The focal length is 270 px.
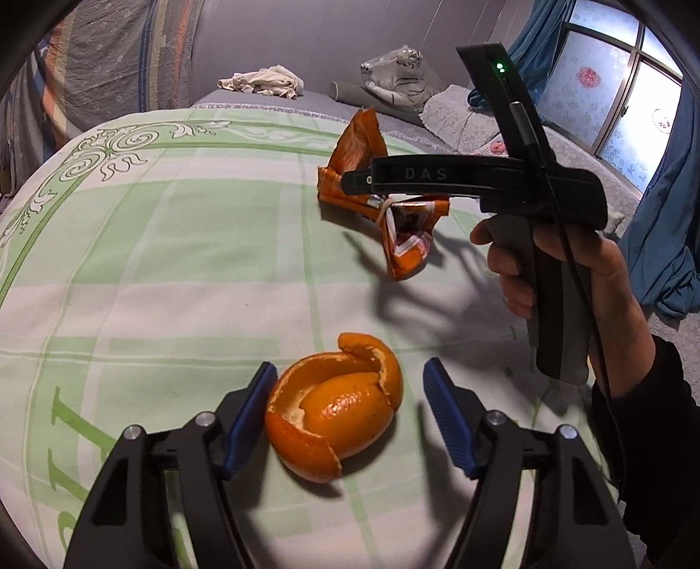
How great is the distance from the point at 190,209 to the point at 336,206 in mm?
128

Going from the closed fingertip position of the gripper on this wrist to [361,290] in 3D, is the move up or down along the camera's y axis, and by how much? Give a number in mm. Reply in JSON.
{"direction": "up", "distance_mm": 40}

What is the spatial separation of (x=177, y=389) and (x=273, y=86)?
66.35 inches

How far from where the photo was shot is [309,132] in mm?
350

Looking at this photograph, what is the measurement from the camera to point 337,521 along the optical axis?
83 millimetres

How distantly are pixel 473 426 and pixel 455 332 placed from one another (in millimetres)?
110

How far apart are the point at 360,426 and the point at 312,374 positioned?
0.032 m

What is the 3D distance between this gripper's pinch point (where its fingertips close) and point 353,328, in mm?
30

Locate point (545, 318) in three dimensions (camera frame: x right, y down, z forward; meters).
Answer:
(0.121, 0.013, 0.135)

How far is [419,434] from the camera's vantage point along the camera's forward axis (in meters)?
0.121

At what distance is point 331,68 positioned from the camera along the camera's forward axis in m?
1.454

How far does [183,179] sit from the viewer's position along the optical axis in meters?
0.198

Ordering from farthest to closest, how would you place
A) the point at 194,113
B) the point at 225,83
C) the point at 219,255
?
the point at 225,83, the point at 194,113, the point at 219,255

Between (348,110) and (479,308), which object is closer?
(479,308)

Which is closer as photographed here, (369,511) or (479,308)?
(369,511)

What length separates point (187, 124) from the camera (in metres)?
0.276

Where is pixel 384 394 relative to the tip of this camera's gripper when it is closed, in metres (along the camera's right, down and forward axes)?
(0.013, 0.003, -0.032)

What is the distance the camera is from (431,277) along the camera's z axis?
8.16 inches

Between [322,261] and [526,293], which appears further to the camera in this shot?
[322,261]

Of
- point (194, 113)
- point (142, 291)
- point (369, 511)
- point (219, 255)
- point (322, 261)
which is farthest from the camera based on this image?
point (194, 113)

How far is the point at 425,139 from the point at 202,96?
159.2cm

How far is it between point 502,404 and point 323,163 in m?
0.303

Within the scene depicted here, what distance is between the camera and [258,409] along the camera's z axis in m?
0.091

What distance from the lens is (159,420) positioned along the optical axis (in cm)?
8.7

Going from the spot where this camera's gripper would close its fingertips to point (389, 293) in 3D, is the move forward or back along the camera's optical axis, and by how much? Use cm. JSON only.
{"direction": "forward", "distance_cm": 5.2}

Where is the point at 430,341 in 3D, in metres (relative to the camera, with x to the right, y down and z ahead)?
(0.051, 0.027, 0.164)

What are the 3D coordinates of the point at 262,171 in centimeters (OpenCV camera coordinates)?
(-8.9, -12.8, 24.0)
